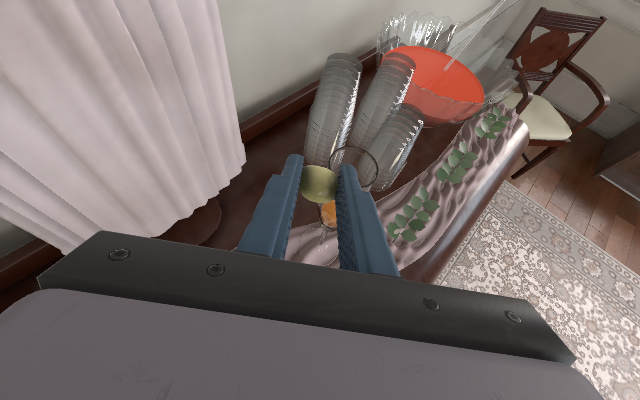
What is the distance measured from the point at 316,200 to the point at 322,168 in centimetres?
2.3

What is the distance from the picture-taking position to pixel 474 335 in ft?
0.223

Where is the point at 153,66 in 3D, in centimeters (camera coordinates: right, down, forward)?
(-14.2, -11.3, 23.2)

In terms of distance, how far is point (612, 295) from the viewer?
1.633 meters

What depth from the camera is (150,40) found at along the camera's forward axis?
0.215m

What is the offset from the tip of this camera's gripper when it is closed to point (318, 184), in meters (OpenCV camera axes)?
(-0.001, 0.009, -0.020)

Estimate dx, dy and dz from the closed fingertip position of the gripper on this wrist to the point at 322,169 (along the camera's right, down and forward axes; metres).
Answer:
(0.002, -0.002, -0.014)

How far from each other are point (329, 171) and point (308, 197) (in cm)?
2.4

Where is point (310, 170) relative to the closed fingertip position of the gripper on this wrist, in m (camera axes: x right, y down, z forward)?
(-0.006, -0.001, -0.015)

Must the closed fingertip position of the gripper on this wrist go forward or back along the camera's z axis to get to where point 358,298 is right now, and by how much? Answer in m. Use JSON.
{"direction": "back", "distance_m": 0.136}

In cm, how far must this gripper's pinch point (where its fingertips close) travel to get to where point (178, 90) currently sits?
16.8

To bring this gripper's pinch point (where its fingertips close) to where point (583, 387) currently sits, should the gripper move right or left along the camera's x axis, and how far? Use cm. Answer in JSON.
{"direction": "right", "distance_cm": 5.8}

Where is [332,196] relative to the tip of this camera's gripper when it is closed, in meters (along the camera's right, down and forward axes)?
(0.009, 0.017, -0.011)

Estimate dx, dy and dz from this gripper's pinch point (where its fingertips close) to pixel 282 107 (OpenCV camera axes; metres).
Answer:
(-0.078, -0.174, 0.363)

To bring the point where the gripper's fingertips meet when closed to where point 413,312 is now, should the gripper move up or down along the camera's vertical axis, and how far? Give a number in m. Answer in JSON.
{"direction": "down", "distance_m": 0.049}

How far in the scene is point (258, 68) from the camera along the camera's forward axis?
52.9 centimetres

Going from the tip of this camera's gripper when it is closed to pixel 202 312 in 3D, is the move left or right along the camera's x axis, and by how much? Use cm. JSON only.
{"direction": "left", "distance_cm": 2.5}

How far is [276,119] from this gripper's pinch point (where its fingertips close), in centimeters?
41.5

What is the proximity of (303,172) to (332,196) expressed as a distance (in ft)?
0.088

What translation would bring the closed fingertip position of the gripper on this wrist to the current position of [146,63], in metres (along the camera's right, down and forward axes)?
(-0.145, -0.094, 0.021)
